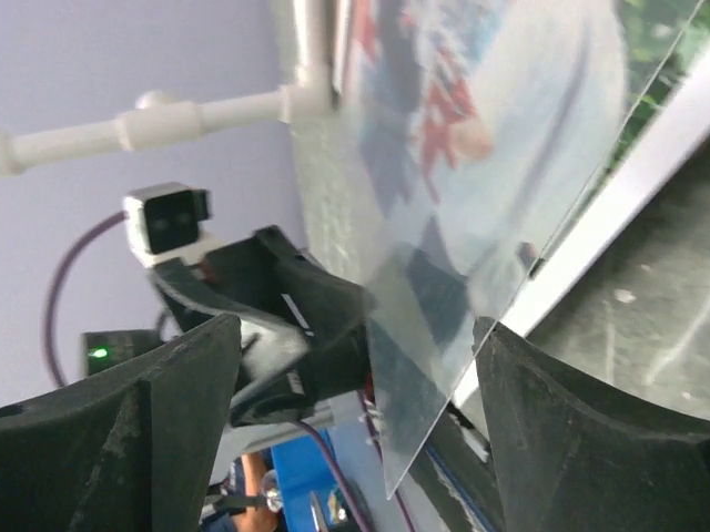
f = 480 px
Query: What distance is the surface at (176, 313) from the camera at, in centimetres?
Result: 30.0
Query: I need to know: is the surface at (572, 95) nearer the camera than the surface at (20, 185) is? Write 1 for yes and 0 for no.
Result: 1
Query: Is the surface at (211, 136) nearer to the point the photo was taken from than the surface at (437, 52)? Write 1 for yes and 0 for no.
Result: 0
